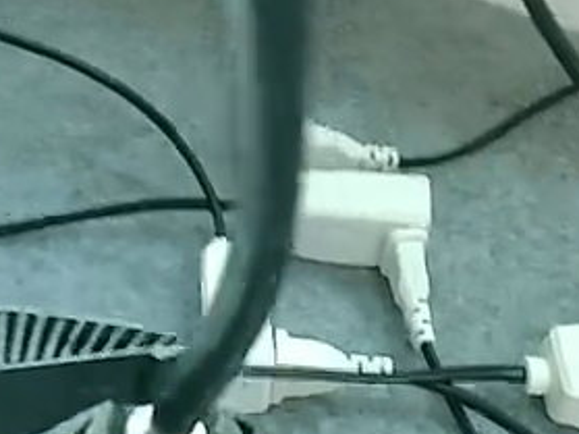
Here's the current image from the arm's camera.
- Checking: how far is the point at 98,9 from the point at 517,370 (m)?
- Approximately 0.238 m
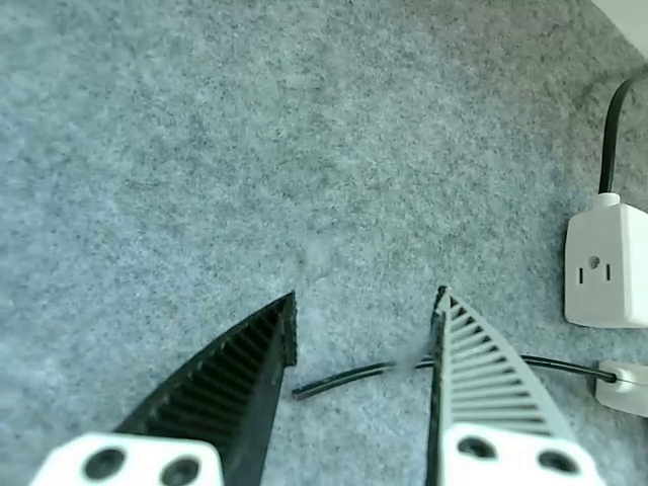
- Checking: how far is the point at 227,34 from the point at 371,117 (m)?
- Approximately 0.061 m
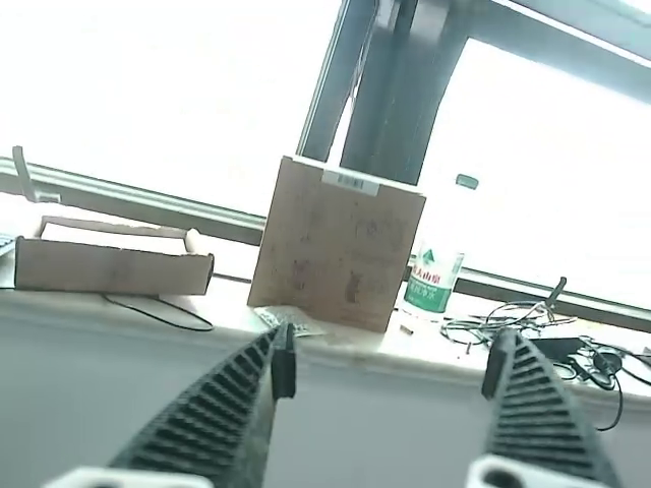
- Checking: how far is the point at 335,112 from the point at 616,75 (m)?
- Approximately 0.633 m
